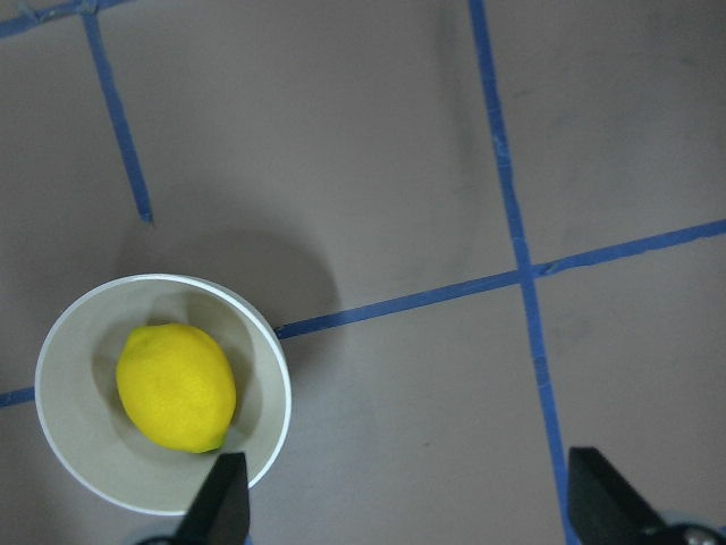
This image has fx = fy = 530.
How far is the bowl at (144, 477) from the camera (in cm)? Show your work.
Actual span ≈ 15.4 cm
Edge pixels: (47, 437), (279, 344)
Span in pixels = sqrt((279 - 47)^2 + (437 - 344)^2) = 250 px
Distance from the camera = focal length * actual span / span in pixels = 530 * 15.4 / 250 = 32.6 cm
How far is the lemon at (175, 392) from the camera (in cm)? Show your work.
Actual span ≈ 7.9 cm
Edge pixels: (175, 324), (175, 449)
Span in pixels = 449 - 324 = 125 px
Distance from the camera = focal length * actual span / span in pixels = 530 * 7.9 / 125 = 33.5 cm
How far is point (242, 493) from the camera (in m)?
0.140
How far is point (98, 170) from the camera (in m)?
0.354
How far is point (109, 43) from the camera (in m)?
0.339
